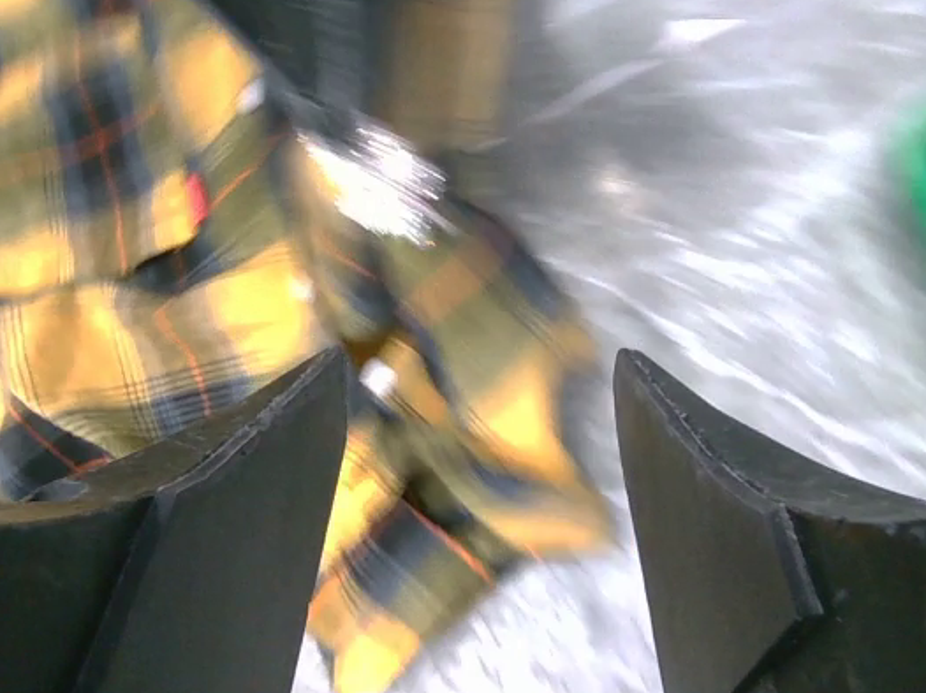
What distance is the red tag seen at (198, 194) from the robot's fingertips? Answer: 9.9 in
